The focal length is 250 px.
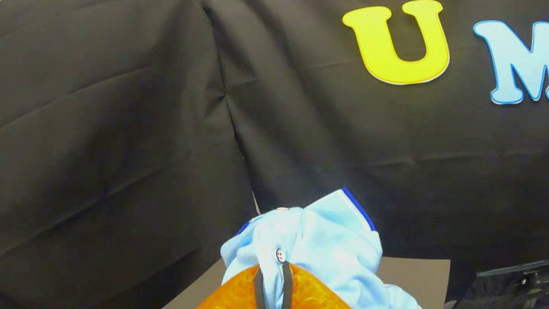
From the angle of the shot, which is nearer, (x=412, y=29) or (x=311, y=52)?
(x=412, y=29)

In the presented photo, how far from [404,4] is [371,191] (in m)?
0.73

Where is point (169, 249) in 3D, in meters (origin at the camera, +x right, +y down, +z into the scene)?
(-0.374, 0.380, 0.775)

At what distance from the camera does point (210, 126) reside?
85.6 centimetres

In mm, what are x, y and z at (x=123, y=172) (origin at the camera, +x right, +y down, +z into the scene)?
(-468, 60, 680)

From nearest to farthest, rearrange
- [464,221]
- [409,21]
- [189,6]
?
[409,21] → [464,221] → [189,6]

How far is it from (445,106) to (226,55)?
0.77 meters

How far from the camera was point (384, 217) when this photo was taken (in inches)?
32.53

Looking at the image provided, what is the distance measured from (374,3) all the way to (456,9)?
0.27 metres

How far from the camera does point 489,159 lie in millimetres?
582

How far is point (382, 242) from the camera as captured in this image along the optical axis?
85.7 cm

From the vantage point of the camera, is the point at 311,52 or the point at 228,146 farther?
the point at 228,146

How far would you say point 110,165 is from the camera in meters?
0.65

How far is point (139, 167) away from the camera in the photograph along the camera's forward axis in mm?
713

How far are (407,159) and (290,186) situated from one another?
0.44 meters

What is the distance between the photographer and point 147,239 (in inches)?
28.61

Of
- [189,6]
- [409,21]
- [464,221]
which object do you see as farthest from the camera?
[189,6]

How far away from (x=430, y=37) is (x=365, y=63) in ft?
0.79

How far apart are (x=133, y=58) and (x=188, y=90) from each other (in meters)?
0.24

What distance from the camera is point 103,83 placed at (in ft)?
2.01

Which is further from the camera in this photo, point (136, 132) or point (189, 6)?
point (189, 6)

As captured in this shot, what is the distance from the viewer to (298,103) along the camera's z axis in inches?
32.24

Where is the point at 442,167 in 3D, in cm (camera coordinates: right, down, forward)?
(53.9, 4.2, 68.2)
